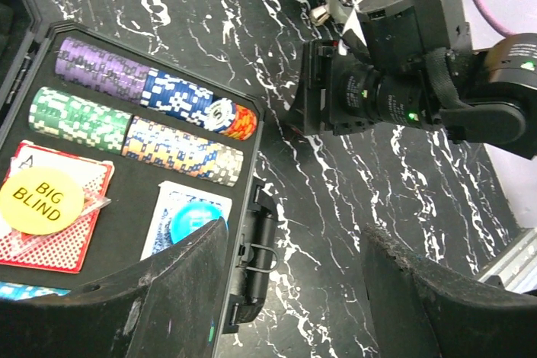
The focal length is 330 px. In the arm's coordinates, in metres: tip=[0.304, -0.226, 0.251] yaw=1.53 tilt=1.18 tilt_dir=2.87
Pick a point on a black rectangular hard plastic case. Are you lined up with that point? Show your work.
Black rectangular hard plastic case: pixel (24, 71)
Spot straight below the gripper: (182, 249)
Error right in the image ≈ -0.148 m
Error up in the image ≈ 0.134 m
Image right, in the arm's axes = (cos(yaw), sin(yaw)) = (cos(1.53), sin(1.53)) = (0.041, 0.999)
Image up, in the arm's axes = (-sin(yaw), cos(yaw)) = (-0.999, 0.041)
Move = error right × image right + error up × image up = -0.148 × (0.041, 0.999) + 0.134 × (-0.999, 0.041) = (-0.140, -0.142) m
Goal = tip + move = (0.304, -0.226) + (-0.140, -0.142) = (0.164, -0.368) m
Length of the move = √((-0.140)² + (-0.142)²) = 0.199 m
Lined up (within 0.02 m)? 0.199 ≥ 0.02, so no
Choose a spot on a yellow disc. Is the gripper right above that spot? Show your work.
Yellow disc: pixel (39, 203)
Spot straight below the gripper: (182, 249)
Error right in the image ≈ -0.118 m
Error up in the image ≈ 0.025 m
Image right, in the arm's axes = (cos(yaw), sin(yaw)) = (cos(1.53), sin(1.53)) = (0.041, 0.999)
Image up, in the arm's axes = (-sin(yaw), cos(yaw)) = (-0.999, 0.041)
Move = error right × image right + error up × image up = -0.118 × (0.041, 0.999) + 0.025 × (-0.999, 0.041) = (-0.030, -0.117) m
Goal = tip + move = (0.304, -0.226) + (-0.030, -0.117) = (0.274, -0.343) m
Length of the move = √((-0.030)² + (-0.117)²) = 0.121 m
Lined up (within 0.02 m)? 0.121 ≥ 0.02, so no
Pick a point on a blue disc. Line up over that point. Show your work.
Blue disc: pixel (199, 212)
Spot straight below the gripper: (182, 249)
Error right in the image ≈ -0.003 m
Error up in the image ≈ 0.029 m
Image right, in the arm's axes = (cos(yaw), sin(yaw)) = (cos(1.53), sin(1.53)) = (0.041, 0.999)
Image up, in the arm's axes = (-sin(yaw), cos(yaw)) = (-0.999, 0.041)
Move = error right × image right + error up × image up = -0.003 × (0.041, 0.999) + 0.029 × (-0.999, 0.041) = (-0.029, -0.002) m
Goal = tip + move = (0.304, -0.226) + (-0.029, -0.002) = (0.275, -0.228) m
Length of the move = √((-0.029)² + (-0.002)²) = 0.029 m
Already lined up (within 0.02 m)? 0.029 ≥ 0.02, so no
